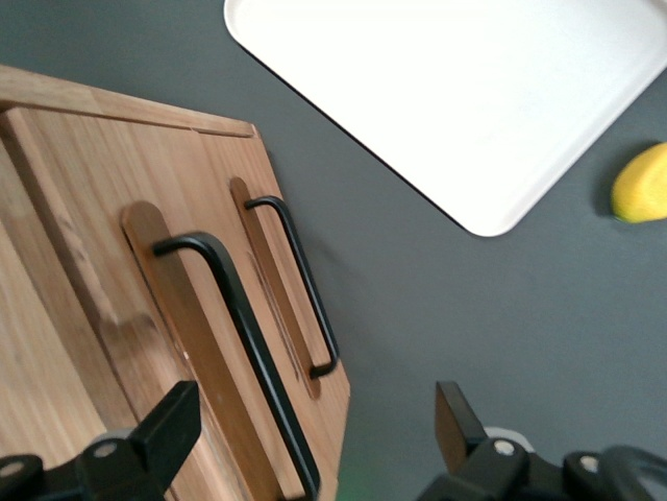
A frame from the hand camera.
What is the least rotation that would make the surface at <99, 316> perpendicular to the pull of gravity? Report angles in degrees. ~65 degrees
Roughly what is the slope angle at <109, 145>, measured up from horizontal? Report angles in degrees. ~88 degrees
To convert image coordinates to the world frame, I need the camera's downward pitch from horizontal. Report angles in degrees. ~73 degrees
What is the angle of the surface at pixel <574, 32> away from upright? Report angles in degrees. ~90 degrees
